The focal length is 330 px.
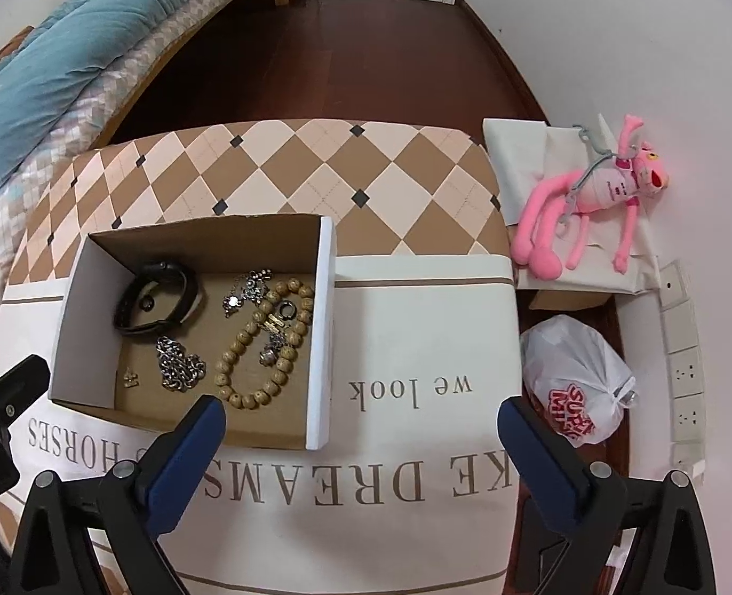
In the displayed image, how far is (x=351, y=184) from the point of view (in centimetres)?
26.7

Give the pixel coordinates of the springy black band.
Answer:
[158,300]

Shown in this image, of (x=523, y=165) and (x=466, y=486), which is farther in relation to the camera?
(x=523, y=165)

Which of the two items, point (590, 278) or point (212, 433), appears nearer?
point (212, 433)

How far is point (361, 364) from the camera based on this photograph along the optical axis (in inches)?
8.48

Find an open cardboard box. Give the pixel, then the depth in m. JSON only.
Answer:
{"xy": [324, 326], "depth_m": 0.150}

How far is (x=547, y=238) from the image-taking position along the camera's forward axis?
50.2 centimetres

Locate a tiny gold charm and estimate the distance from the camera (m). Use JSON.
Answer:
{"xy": [130, 378], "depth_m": 0.198}

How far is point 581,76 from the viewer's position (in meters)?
0.618

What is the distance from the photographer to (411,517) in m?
0.179

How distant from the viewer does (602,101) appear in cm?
56.9

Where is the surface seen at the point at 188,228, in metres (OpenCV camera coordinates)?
(-0.107, -0.042, 0.175)

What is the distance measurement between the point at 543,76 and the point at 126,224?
122.4 cm

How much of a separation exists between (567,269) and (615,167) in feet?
0.839

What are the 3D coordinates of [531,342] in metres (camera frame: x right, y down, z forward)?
(0.340, 0.090, 0.611)

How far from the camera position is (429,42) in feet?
3.803

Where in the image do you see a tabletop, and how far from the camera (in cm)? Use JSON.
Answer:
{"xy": [417, 193], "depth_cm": 26.6}

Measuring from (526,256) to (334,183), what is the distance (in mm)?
385

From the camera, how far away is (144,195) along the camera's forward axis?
0.263 metres

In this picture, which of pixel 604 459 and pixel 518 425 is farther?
pixel 604 459

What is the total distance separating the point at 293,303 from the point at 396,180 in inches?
5.46
